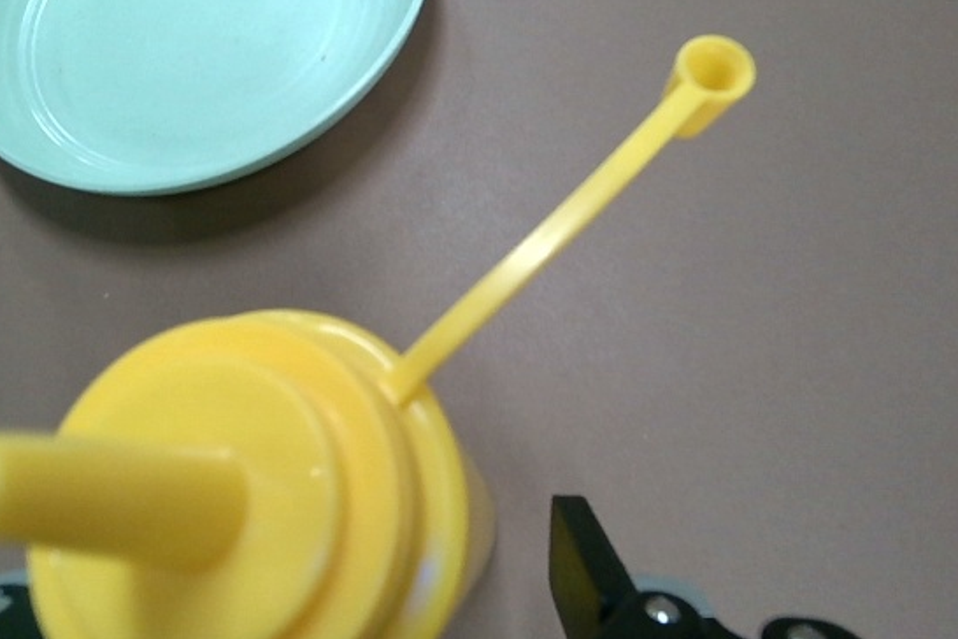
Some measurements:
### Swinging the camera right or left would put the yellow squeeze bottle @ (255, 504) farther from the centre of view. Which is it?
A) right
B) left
A)

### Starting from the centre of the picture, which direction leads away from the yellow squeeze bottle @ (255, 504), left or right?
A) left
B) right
B)

